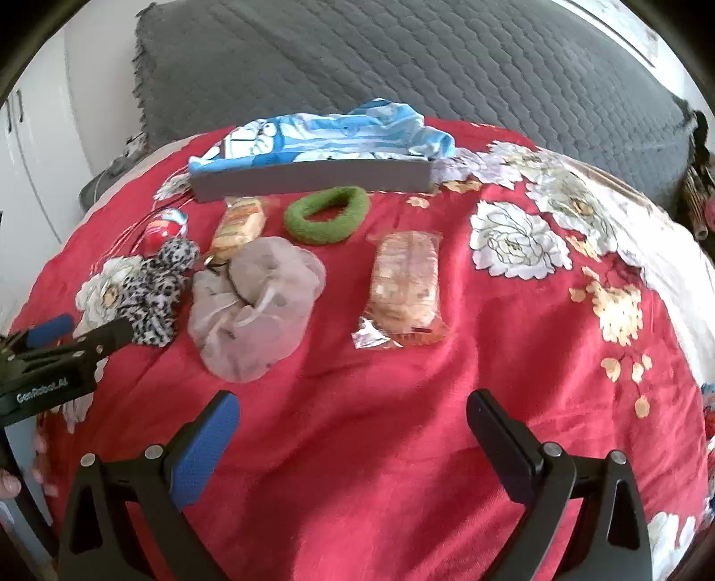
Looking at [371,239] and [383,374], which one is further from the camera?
[371,239]

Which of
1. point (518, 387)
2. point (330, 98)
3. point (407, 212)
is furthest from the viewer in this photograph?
point (330, 98)

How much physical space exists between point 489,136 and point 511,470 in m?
0.547

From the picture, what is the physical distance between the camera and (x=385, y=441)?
0.119 metres

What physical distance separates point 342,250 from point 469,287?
9.8 centimetres

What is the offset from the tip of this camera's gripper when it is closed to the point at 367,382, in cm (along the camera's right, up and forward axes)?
(0.5, 0.0, 0.9)

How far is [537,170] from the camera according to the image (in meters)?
0.310

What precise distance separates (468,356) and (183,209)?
34.1cm

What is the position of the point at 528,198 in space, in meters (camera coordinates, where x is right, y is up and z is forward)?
(0.199, 0.130, 0.251)

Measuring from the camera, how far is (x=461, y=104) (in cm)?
48.8

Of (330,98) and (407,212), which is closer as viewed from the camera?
(407,212)

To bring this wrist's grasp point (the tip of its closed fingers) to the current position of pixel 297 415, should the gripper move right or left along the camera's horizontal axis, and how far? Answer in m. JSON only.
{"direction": "left", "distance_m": 0.030}

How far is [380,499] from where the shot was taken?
0.343 ft

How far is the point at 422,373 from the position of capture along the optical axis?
14.1 cm

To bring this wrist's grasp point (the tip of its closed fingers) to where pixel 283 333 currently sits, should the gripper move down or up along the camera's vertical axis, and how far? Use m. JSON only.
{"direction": "up", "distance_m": 0.025}

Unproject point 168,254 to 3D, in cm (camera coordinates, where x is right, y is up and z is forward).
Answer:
(-15.3, 4.7, 18.6)

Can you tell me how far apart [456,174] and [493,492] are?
0.302 metres

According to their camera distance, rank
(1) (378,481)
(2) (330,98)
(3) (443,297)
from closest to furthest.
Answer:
1. (1) (378,481)
2. (3) (443,297)
3. (2) (330,98)

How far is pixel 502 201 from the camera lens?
0.239 m

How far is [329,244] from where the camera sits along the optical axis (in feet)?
0.699

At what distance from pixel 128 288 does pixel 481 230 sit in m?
0.306

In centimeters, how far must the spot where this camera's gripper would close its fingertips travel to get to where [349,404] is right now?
1.0

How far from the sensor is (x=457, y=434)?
0.395ft

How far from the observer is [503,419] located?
7.9cm

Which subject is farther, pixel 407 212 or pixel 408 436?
pixel 407 212

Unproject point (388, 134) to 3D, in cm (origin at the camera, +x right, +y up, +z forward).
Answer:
(4.8, 26.1, 34.3)

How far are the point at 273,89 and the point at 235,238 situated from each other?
713 millimetres
